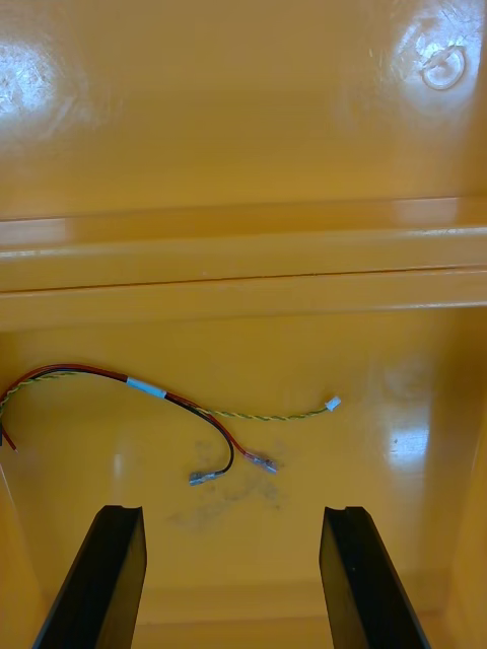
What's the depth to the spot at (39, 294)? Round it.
14 cm
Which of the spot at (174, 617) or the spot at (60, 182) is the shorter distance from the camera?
The spot at (60, 182)
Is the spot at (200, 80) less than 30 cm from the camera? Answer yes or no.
Yes
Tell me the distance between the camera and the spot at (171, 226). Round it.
16 cm
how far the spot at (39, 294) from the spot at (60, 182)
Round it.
8 cm
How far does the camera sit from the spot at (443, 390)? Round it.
23 cm
